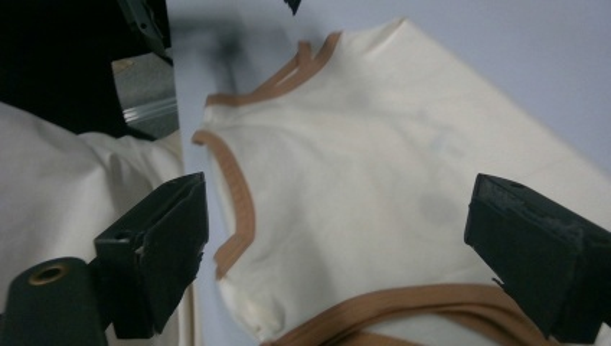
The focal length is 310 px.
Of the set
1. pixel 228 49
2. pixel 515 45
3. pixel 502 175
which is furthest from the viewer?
pixel 228 49

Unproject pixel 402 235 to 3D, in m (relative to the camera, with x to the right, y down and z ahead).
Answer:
(0.058, 0.036, 0.183)

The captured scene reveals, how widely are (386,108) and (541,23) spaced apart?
18.4cm

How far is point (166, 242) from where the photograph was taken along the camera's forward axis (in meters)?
0.070

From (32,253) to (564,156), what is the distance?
0.320 meters

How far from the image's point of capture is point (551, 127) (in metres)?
0.216

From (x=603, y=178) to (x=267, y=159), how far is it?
211mm

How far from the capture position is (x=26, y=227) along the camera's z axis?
0.173 metres

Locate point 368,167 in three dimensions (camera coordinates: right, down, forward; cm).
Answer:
(4.4, -0.4, 21.5)

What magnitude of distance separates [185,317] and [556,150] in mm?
267

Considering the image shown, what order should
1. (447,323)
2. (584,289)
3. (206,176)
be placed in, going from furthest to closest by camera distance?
(206,176), (447,323), (584,289)

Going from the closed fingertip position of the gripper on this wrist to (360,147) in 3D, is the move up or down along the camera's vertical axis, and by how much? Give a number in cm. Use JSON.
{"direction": "up", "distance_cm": 2.7}

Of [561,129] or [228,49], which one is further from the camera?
[228,49]

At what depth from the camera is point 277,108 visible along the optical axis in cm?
26.3

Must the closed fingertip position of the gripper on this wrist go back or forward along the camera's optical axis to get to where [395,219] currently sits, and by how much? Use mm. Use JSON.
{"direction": "forward", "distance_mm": 77}

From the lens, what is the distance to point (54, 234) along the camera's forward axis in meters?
0.178

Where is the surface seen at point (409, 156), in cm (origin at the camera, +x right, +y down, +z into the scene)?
(7.3, -1.2, 21.6)

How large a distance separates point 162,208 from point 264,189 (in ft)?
0.454

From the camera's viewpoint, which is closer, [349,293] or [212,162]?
[349,293]

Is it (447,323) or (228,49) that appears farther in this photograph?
(228,49)

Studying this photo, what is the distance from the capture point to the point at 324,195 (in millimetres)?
206

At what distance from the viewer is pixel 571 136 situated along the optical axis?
20.9cm

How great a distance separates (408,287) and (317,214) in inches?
2.64

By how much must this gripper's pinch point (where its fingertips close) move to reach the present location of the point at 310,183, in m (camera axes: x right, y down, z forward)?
(-0.005, -0.001, 0.100)

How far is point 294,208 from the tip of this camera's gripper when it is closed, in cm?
9.1

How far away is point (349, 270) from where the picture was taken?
0.574 feet

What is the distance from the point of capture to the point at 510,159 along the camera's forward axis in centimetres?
20.4
